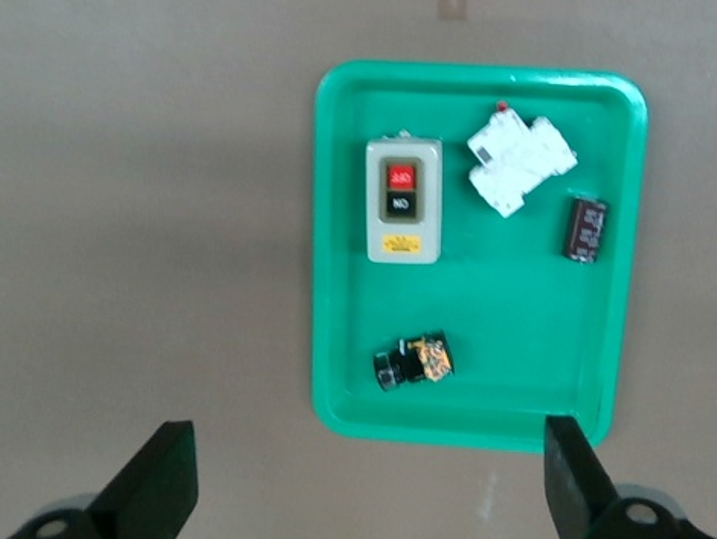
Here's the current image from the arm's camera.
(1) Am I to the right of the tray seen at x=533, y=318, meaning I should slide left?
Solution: Nope.
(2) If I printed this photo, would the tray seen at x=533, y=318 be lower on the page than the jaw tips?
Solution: Nope.
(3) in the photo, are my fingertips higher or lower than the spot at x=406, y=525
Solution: Higher.
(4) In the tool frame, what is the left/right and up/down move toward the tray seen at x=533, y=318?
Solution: Right by 4.6 in, down by 2.6 in.
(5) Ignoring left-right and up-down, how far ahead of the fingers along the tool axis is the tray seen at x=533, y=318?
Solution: 13.7 in.
